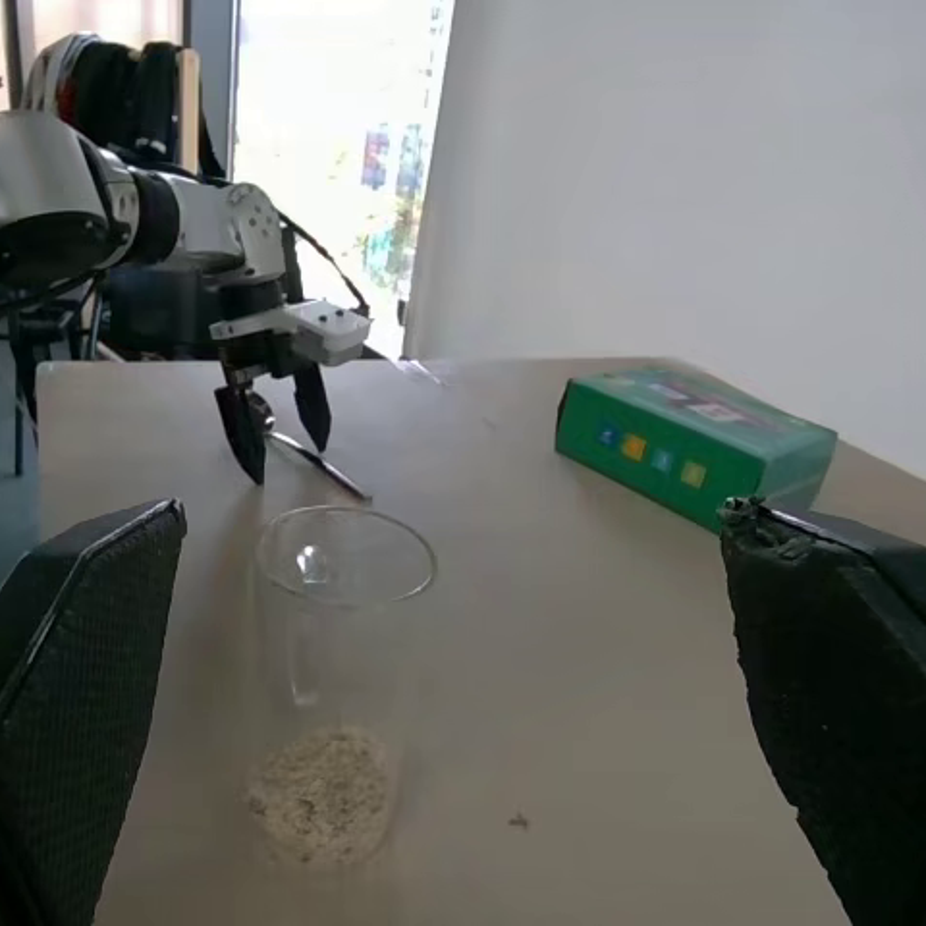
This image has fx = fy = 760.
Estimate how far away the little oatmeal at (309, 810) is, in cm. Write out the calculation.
Real span ~ 6.2 cm
Edges: (264, 836), (392, 764)
Apparent span = sqrt((392 - 264)**2 + (836 - 764)**2) = 147 px
Distance = focal length * real span / apparent span = 760 * 6.2 / 147 = 32.1 cm
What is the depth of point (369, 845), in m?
0.298
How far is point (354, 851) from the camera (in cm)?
29.5
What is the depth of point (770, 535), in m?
0.087
